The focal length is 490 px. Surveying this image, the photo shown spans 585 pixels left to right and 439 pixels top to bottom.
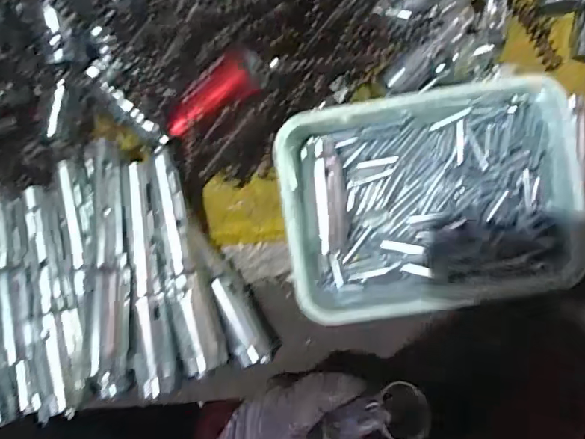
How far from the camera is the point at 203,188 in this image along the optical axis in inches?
13.33

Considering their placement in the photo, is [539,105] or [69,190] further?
[69,190]

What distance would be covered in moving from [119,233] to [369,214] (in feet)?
0.51

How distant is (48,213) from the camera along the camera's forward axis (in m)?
0.32

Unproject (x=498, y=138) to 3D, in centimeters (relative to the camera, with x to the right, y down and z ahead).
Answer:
(12.9, -5.0, 29.8)

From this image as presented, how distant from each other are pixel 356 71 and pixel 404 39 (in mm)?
35

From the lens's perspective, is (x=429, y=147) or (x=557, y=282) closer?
(x=557, y=282)

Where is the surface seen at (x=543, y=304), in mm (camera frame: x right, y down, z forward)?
(174, 58, 331)

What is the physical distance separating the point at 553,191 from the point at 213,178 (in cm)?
21.9

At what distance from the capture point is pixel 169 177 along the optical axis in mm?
309

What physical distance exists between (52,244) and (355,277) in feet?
0.63

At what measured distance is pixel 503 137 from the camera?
297 mm

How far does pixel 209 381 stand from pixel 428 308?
16.2 centimetres

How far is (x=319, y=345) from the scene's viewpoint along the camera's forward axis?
34.5cm

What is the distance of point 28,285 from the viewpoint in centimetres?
32.0

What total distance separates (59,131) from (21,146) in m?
0.04

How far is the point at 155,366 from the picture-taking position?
30.4cm

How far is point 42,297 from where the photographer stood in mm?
316

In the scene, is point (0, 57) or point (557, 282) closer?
point (557, 282)

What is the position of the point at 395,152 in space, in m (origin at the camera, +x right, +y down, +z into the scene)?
(0.068, -0.043, 0.315)

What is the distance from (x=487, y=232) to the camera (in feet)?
0.99
